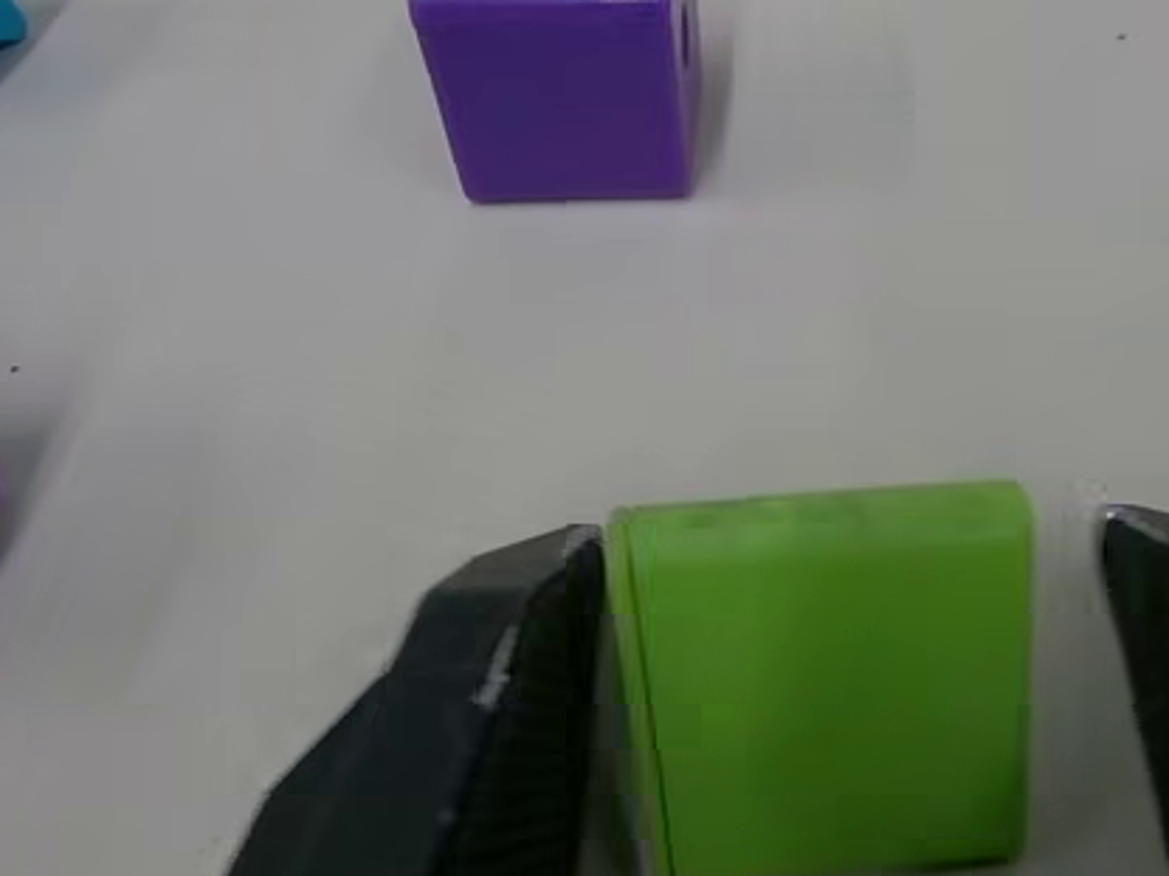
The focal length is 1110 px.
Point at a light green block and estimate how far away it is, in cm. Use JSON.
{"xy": [823, 683], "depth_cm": 8.5}
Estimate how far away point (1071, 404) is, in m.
0.113
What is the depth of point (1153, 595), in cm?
9.6
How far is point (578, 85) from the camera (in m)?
0.127
